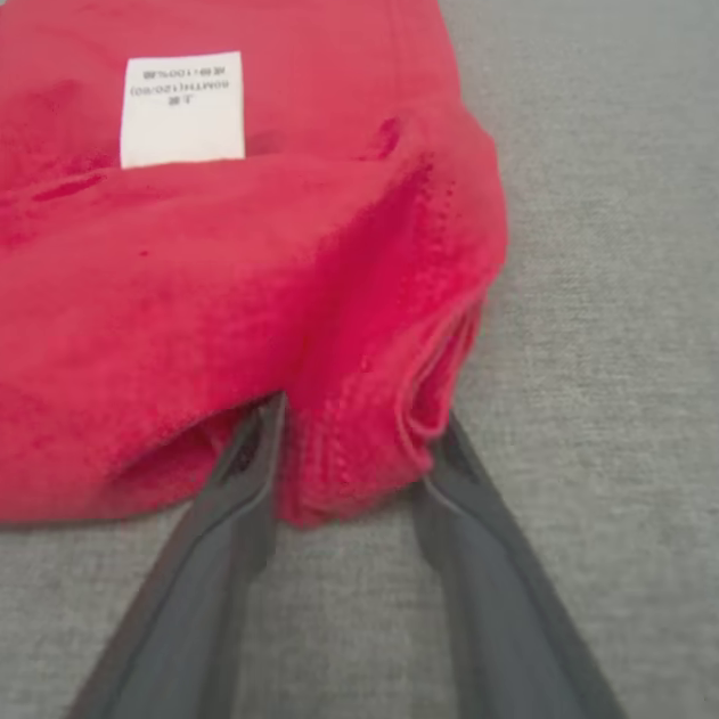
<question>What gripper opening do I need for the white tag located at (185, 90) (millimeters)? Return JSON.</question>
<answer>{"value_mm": 28}</answer>
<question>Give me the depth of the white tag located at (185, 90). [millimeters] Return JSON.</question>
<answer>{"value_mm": 127}</answer>
